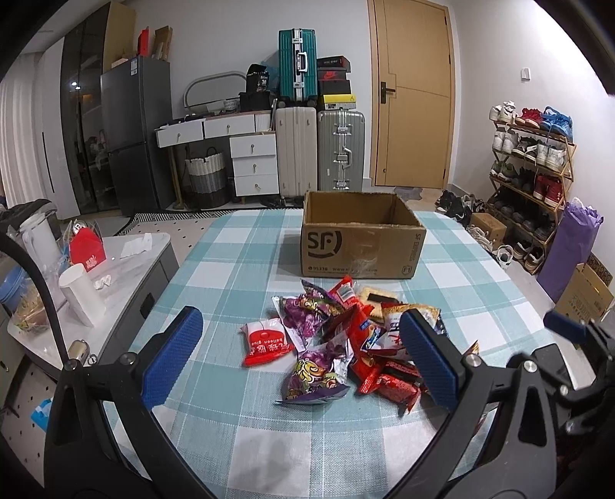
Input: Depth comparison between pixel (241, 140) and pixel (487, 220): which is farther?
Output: Pixel (241, 140)
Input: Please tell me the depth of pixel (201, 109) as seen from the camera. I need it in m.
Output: 2.1 metres
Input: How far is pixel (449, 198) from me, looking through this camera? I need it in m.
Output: 2.1 metres
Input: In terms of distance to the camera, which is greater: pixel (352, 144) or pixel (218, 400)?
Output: Pixel (352, 144)
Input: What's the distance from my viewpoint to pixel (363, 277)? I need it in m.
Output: 0.5 metres
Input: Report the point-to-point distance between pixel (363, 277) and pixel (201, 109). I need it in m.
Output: 2.5 metres
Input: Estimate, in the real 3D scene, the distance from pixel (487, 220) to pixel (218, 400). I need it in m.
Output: 2.1 metres
